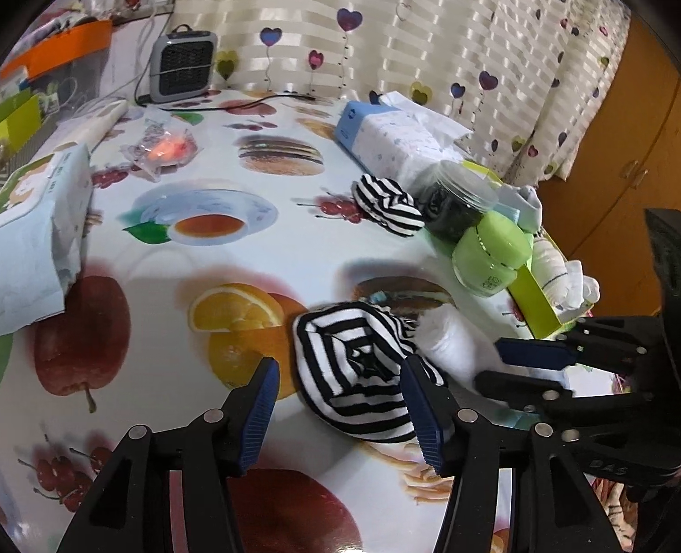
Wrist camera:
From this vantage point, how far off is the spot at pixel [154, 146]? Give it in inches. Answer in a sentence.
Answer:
In this image, the depth of the spot at pixel [154, 146] is roughly 6.9 in.
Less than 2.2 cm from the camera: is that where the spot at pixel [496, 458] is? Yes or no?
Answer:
no
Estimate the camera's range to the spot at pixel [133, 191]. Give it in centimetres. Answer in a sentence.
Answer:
The distance from the camera to the spot at pixel [133, 191] is 18.0 cm.
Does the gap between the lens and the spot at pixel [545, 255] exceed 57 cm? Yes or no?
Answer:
no
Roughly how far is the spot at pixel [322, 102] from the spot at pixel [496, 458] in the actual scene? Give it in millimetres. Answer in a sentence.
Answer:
The actual distance between the spot at pixel [322, 102] and the spot at pixel [496, 458] is close to 586 mm.
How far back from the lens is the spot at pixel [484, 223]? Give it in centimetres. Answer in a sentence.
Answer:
The distance between the lens and the spot at pixel [484, 223] is 19.3 cm.
